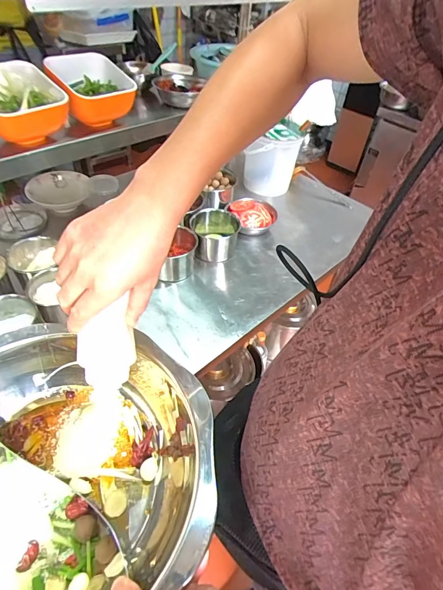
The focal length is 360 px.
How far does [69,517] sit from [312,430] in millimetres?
301

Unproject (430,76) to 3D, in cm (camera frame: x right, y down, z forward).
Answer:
(16.4, -17.2, 27.9)

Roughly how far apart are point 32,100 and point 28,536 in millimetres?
719

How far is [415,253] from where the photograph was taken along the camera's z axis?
0.814 feet

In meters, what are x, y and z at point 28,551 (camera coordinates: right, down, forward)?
(-0.202, 0.269, 0.373)

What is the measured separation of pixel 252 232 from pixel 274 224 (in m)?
0.092

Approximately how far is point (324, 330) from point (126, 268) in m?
0.193

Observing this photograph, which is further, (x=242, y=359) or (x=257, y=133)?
(x=242, y=359)

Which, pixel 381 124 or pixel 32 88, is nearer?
pixel 32 88

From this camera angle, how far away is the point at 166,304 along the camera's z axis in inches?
33.41

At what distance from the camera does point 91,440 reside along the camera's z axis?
1.502 ft

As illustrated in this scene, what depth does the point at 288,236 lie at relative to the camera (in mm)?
1092

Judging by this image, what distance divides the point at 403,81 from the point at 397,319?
213mm

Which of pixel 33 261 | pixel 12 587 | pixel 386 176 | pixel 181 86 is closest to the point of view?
pixel 12 587

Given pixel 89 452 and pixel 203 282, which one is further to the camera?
pixel 203 282

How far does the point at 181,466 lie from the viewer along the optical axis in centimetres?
47.1

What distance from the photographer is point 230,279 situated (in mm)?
936

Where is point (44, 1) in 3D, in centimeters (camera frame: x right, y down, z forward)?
(-28.8, -47.7, 57.9)

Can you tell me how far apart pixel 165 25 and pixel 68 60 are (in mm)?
2047

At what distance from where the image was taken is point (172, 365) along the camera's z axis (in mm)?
445

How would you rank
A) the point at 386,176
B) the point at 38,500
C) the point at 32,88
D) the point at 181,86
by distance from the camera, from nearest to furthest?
the point at 38,500, the point at 32,88, the point at 181,86, the point at 386,176

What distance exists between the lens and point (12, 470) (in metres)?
0.427

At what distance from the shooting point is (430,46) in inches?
10.63
